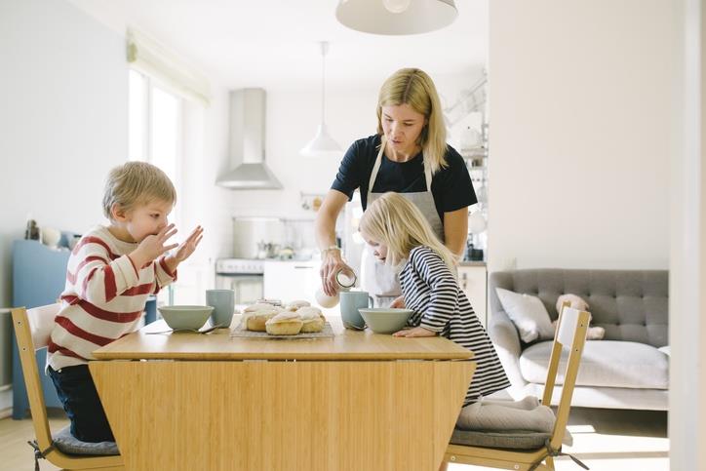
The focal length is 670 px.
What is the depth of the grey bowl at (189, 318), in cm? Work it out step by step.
Edge pixels: (158, 310), (213, 309)
True span: about 12.8 cm
Span in pixels = sqrt((213 - 158)^2 + (310 - 309)^2) = 55 px
Distance from the camera = focal length * true span / span in pixels = 670 * 12.8 / 55 = 155.9 cm
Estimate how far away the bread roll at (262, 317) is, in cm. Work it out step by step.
Edge pixels: (244, 316), (278, 311)
True span: about 8.0 cm
Span in pixels = sqrt((278 - 244)^2 + (316 - 311)^2) = 34 px
Distance from the camera = focal length * true span / span in pixels = 670 * 8.0 / 34 = 157.6 cm
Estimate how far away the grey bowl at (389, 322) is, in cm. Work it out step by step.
Edge pixels: (359, 312), (412, 312)
True span: about 12.4 cm
Span in pixels = 412 - 359 = 53 px
Distance from the camera = focal length * true span / span in pixels = 670 * 12.4 / 53 = 156.8 cm
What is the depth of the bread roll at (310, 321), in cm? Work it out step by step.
Edge pixels: (297, 310), (324, 328)
True span: about 7.6 cm
Span in pixels = sqrt((324 - 297)^2 + (328 - 310)^2) = 32 px
Distance from the camera = focal length * true span / span in pixels = 670 * 7.6 / 32 = 159.1 cm
